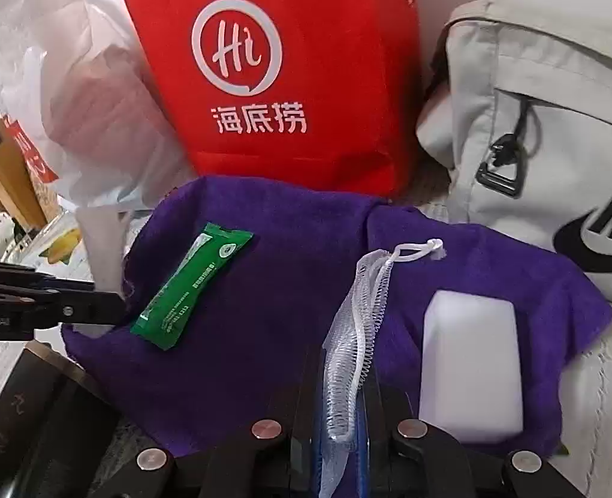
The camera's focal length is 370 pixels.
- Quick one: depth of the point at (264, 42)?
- 24.1 centimeters
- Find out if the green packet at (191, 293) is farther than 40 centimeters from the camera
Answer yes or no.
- no
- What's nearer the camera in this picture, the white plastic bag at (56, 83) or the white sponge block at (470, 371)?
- the white sponge block
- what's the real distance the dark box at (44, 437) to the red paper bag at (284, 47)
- 30.7 centimeters
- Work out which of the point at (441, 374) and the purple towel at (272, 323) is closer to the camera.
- the point at (441, 374)
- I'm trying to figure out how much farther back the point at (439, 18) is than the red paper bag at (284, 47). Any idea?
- 3.8 centimeters
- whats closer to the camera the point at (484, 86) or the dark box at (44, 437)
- the dark box at (44, 437)
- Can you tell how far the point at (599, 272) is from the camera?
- 18.4 centimeters
